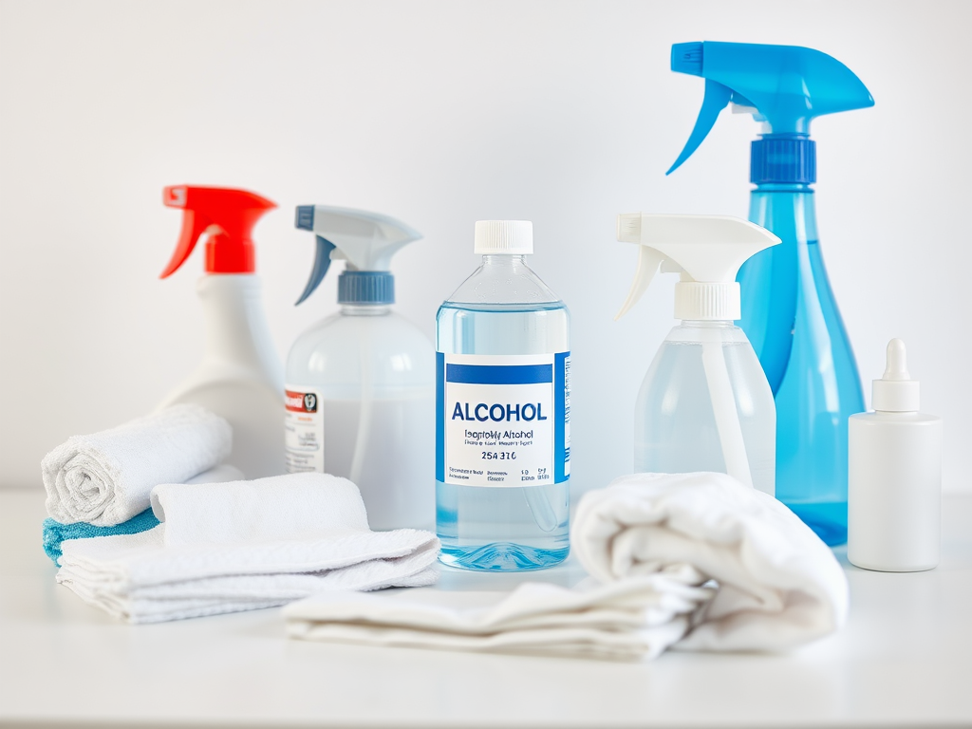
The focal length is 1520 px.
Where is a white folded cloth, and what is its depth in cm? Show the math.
Pixel: (626, 582)
Endpoints: (288, 633), (832, 555)
Size in the image = √((832 - 288)² + (633 - 555)²) = 550 px
True size ≈ 26.3 cm
Depth = focal length × true size / size in the image = 1520 × 26.3 / 550 = 72.7 cm
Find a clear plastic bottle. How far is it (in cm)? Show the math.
Pixel: (529, 399)
Endpoints: (502, 220), (502, 568)
Size in the image = 568 - 220 = 348 px
True size ≈ 20.3 cm
Depth = focal length × true size / size in the image = 1520 × 20.3 / 348 = 88.7 cm
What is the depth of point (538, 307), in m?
0.903
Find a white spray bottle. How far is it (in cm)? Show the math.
Pixel: (364, 374)
Endpoints: (345, 208), (382, 529)
Size in the image = √((382 - 345)² + (529 - 208)²) = 323 px
True size ≈ 20.4 cm
Depth = focal length × true size / size in the image = 1520 × 20.4 / 323 = 96.0 cm
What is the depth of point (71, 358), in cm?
109.9
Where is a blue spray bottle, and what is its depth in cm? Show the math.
Pixel: (788, 267)
Endpoints: (761, 45), (827, 542)
Size in the image = √((827 - 761)² + (542 - 45)²) = 501 px
True size ≈ 30.7 cm
Depth = focal length × true size / size in the image = 1520 × 30.7 / 501 = 93.1 cm
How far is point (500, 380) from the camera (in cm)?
84.6
